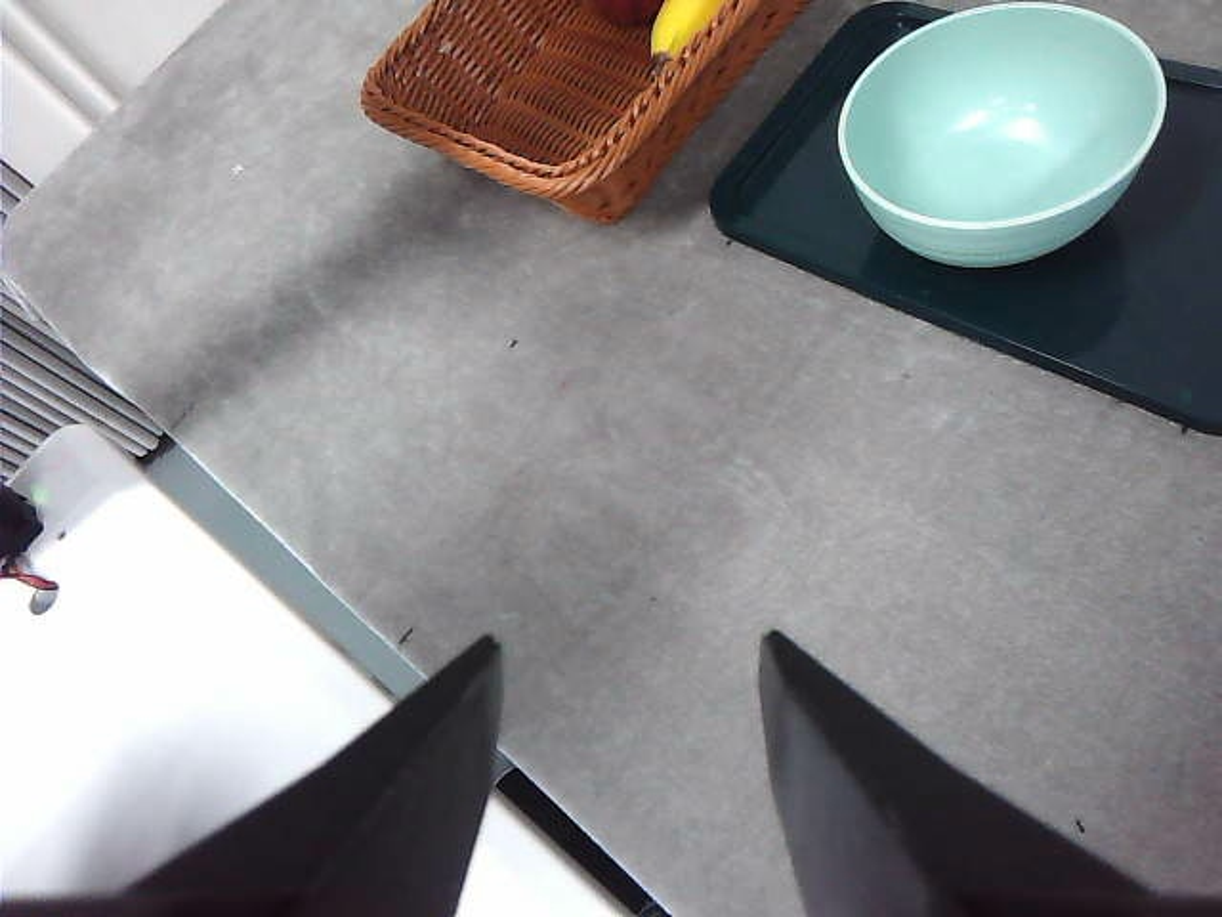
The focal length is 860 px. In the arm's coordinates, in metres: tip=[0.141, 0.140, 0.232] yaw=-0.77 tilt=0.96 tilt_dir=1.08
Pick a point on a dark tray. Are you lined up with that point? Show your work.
Dark tray: pixel (1117, 310)
Going straight down, the gripper lands at: (852, 846)
Gap right in the image ≈ 0.129 m
Gap up in the image ≈ 0.192 m
Image right, in the arm's axes = (cos(yaw), sin(yaw)) = (cos(-0.77), sin(-0.77)) = (0.718, -0.696)
Image up, in the arm's axes = (-sin(yaw), cos(yaw)) = (0.696, 0.718)
Move = gap right · image right + gap up · image up = 0.129 · (0.718, -0.696) + 0.192 · (0.696, 0.718) = (0.226, 0.048) m
Goal = tip + move = (0.141, 0.140) + (0.226, 0.048) = (0.367, 0.188) m
Distance to move = √(0.226² + 0.048²) = 0.231 m
Lined up (within 0.02 m)? 0.231 ≥ 0.02, so no
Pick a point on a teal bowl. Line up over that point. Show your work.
Teal bowl: pixel (999, 128)
Going straight down, the gripper lands at: (852, 846)
Gap right in the image ≈ 0.104 m
Gap up in the image ≈ 0.292 m
Image right, in the arm's axes = (cos(yaw), sin(yaw)) = (cos(-0.77), sin(-0.77)) = (0.718, -0.696)
Image up, in the arm's axes = (-sin(yaw), cos(yaw)) = (0.696, 0.718)
Move = gap right · image right + gap up · image up = 0.104 · (0.718, -0.696) + 0.292 · (0.696, 0.718) = (0.278, 0.137) m
Goal = tip + move = (0.141, 0.140) + (0.278, 0.137) = (0.419, 0.277) m
Distance to move = √(0.278² + 0.137²) = 0.310 m
Lined up to begin with (within 0.02 m)? 0.310 ≥ 0.02, so no
